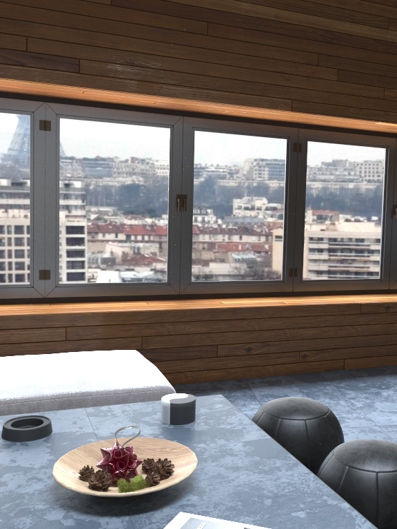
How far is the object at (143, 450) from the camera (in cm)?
173.5
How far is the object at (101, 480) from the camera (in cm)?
164.0
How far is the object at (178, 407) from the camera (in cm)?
228.0
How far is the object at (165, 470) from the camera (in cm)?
173.3
